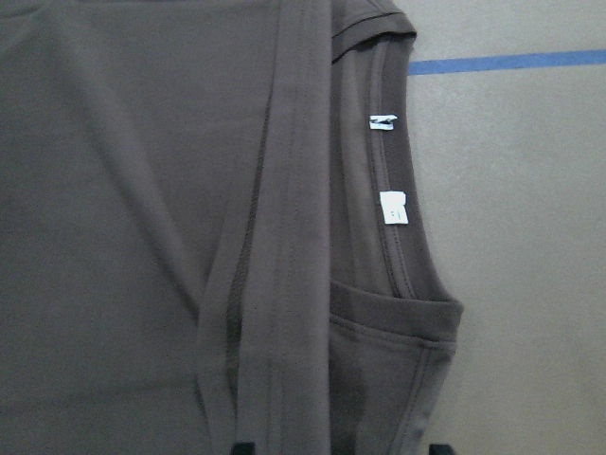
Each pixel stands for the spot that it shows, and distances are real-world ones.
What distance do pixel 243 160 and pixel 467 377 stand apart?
0.16 meters

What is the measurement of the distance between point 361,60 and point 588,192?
0.488 feet

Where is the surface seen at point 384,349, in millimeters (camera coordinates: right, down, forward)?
(38, 59, 209)

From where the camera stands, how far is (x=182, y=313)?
226 millimetres

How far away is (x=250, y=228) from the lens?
9.40 inches

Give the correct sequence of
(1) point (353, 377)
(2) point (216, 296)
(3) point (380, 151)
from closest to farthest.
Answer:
(1) point (353, 377), (2) point (216, 296), (3) point (380, 151)

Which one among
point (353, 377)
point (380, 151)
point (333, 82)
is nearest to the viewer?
point (353, 377)

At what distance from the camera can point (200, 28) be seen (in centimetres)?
29.7

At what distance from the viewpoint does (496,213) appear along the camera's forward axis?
0.747 feet

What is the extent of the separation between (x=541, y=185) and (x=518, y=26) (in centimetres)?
10.9

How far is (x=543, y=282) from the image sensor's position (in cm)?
21.3

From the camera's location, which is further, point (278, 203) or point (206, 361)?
point (278, 203)

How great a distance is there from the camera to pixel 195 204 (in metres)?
0.25

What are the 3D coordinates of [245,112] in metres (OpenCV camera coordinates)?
(-0.036, -0.070, 0.268)

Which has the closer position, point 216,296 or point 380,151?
point 216,296

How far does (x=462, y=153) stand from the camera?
242mm

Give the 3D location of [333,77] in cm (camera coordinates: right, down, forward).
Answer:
(1.8, -9.2, 27.1)

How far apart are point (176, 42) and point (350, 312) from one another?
0.21 metres

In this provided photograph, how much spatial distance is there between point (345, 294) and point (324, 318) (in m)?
0.02

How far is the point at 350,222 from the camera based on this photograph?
234 mm

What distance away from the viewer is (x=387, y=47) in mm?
272

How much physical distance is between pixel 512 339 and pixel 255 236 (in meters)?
0.14
